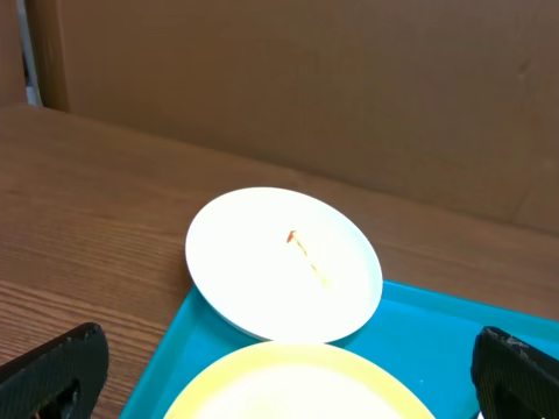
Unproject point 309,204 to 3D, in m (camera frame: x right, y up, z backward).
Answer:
(0.032, 0.006, -0.406)

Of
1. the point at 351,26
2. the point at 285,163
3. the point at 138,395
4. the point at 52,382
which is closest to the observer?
the point at 52,382

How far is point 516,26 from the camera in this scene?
1.511 feet

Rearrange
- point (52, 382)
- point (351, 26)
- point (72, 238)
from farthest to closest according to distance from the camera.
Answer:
point (351, 26)
point (72, 238)
point (52, 382)

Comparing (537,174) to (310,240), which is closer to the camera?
(310,240)

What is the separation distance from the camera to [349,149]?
588 millimetres

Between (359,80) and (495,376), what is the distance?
50.7 cm

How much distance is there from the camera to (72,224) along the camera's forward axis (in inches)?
15.42

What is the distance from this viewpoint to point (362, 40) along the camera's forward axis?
0.509 m

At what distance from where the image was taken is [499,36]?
0.470 metres

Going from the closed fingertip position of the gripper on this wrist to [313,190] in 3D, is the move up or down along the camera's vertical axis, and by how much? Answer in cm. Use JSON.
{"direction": "up", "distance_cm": 6.3}

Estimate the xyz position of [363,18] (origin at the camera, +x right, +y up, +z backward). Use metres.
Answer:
(0.112, 0.254, -0.496)

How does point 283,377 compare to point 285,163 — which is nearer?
point 283,377

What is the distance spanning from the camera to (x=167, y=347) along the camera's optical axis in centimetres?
27.1

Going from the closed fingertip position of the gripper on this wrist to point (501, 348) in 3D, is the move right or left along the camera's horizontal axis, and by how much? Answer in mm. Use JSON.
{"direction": "right", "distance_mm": 47}

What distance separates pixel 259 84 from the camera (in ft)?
1.886

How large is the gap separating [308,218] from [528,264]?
32.7 cm

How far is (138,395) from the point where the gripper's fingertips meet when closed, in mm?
189

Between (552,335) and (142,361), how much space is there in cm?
38.0

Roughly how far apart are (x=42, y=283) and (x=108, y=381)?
0.380ft

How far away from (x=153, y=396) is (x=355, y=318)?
16.5 centimetres

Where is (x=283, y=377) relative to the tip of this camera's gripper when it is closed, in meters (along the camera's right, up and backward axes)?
(0.001, -0.086, -0.173)

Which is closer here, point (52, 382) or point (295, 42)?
point (52, 382)

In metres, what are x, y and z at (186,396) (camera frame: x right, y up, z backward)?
(-0.055, -0.112, -0.228)

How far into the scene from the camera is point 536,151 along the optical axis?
1.738ft

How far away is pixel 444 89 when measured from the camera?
51.5 cm

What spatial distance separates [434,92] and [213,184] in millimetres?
333
